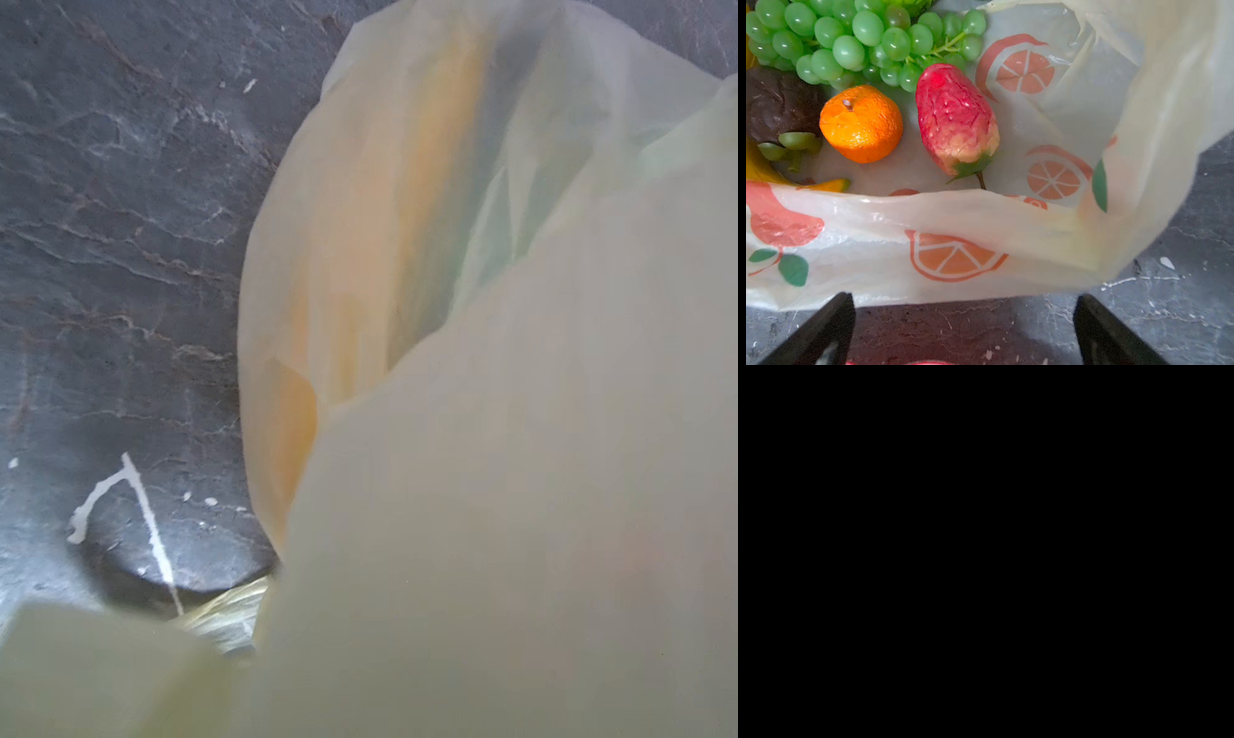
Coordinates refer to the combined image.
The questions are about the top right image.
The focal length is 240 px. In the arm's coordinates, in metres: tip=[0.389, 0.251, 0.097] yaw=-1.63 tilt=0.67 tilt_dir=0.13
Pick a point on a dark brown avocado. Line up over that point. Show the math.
Dark brown avocado: at (770, 105)
Where the gripper would land: (980, 262)
Gap right in the image: about -0.136 m
Gap up in the image: about 0.100 m
Image right, in the arm's axes = (cos(yaw), sin(yaw)) = (cos(-1.63), sin(-1.63)) = (-0.059, -0.998)
Image up, in the arm's axes = (-sin(yaw), cos(yaw)) = (0.998, -0.059)
Move = gap right * image right + gap up * image up = -0.136 * (-0.059, -0.998) + 0.100 * (0.998, -0.059) = (0.108, 0.130) m
Goal = tip + move = (0.389, 0.251) + (0.108, 0.130) = (0.497, 0.381) m
Distance to move = sqrt(0.108^2 + 0.130^2) = 0.169 m
Lined up already (within 0.02 m)? 0.169 >= 0.02, so no
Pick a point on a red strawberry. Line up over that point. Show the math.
Red strawberry: at (955, 116)
Where the gripper would land: (980, 262)
Gap right in the image: about -0.010 m
Gap up in the image: about 0.087 m
Image right, in the arm's axes = (cos(yaw), sin(yaw)) = (cos(-1.63), sin(-1.63)) = (-0.059, -0.998)
Image up, in the arm's axes = (-sin(yaw), cos(yaw)) = (0.998, -0.059)
Move = gap right * image right + gap up * image up = -0.010 * (-0.059, -0.998) + 0.087 * (0.998, -0.059) = (0.087, 0.005) m
Goal = tip + move = (0.389, 0.251) + (0.087, 0.005) = (0.476, 0.256) m
Distance to move = sqrt(0.087^2 + 0.005^2) = 0.087 m
Lined up already (within 0.02 m)? 0.087 >= 0.02, so no
